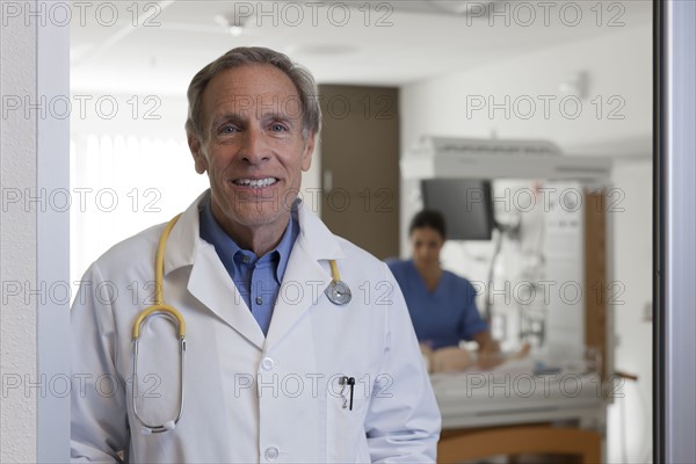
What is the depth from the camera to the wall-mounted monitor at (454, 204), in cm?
285.4
